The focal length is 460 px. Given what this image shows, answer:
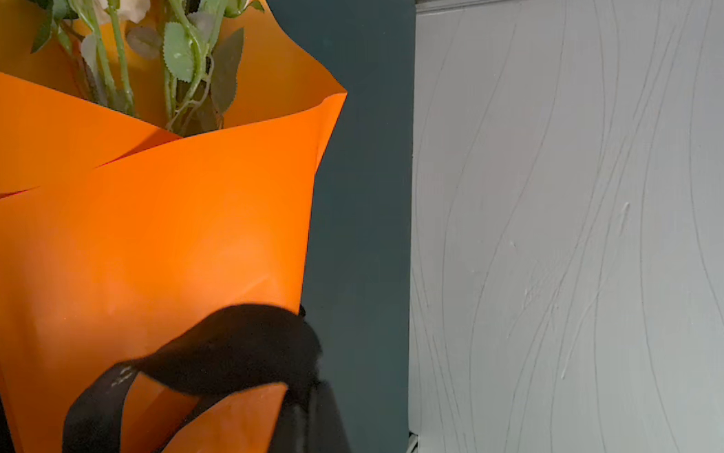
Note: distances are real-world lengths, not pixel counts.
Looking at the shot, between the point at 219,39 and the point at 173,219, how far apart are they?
0.135 m

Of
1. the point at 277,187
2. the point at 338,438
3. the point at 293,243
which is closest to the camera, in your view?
the point at 338,438

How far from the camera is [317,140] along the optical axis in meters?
0.345

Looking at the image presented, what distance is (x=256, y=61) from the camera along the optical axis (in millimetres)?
368

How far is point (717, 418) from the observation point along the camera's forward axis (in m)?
0.698

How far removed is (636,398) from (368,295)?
0.396m

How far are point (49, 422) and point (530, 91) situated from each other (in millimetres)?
724

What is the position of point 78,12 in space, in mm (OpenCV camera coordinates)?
(-139, -97, 200)

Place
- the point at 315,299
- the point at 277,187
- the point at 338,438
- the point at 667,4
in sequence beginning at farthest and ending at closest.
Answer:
the point at 667,4 > the point at 315,299 > the point at 277,187 > the point at 338,438

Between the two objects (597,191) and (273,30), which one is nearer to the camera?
(273,30)

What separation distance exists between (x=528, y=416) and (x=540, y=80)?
0.479m

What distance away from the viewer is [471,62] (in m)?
0.771

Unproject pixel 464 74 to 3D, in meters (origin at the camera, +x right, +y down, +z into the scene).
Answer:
(0.168, -0.241, 0.776)

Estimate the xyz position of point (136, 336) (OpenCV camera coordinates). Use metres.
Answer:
(-0.125, 0.056, 0.252)

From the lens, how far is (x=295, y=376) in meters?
0.100

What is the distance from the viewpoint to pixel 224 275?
0.298 meters

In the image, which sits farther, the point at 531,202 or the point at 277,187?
the point at 531,202

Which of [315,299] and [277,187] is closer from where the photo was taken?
[277,187]

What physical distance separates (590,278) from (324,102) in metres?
0.556

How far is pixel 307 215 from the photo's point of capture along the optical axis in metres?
0.368

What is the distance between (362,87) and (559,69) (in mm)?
337

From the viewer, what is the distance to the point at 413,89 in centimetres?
74.5

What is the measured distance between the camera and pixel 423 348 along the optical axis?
0.842 m
